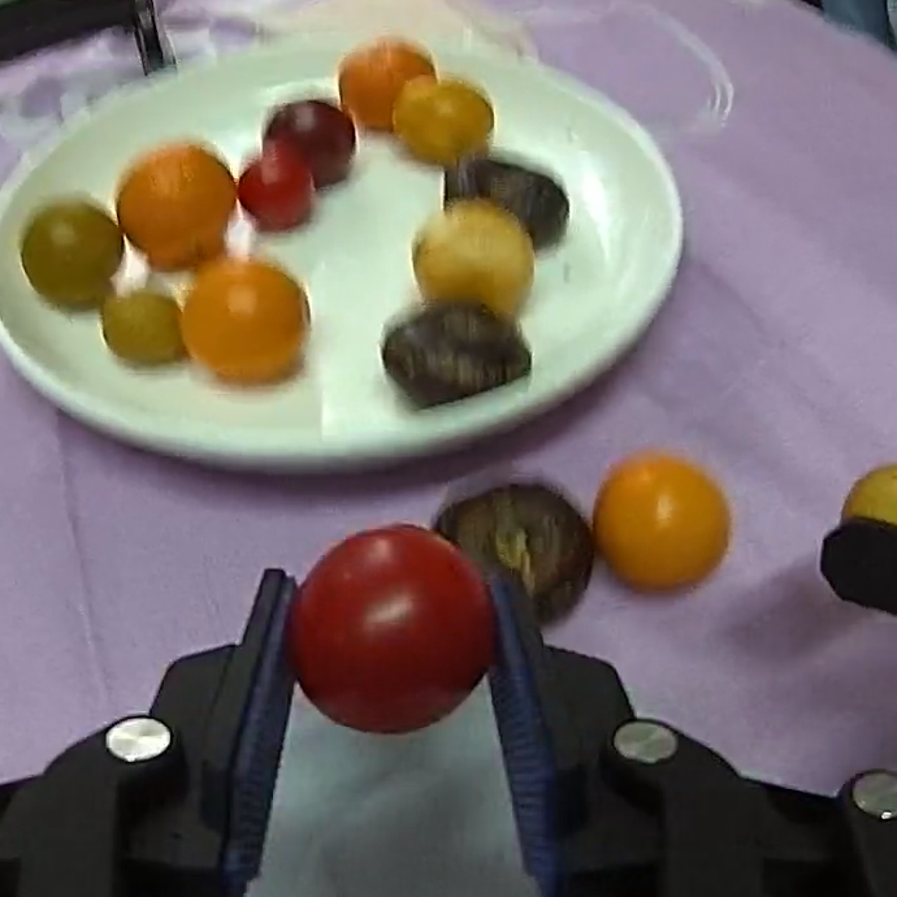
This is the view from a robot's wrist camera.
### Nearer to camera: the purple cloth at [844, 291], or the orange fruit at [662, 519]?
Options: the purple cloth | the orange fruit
the orange fruit

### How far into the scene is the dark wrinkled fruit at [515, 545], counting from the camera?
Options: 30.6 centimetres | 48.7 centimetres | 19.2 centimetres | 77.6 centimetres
19.2 centimetres

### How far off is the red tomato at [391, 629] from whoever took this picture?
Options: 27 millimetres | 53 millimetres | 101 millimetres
101 millimetres

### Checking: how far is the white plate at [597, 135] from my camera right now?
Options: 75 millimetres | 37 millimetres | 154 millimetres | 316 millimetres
316 millimetres

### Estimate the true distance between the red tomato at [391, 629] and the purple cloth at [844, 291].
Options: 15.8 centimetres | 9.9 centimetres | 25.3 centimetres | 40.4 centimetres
25.3 centimetres

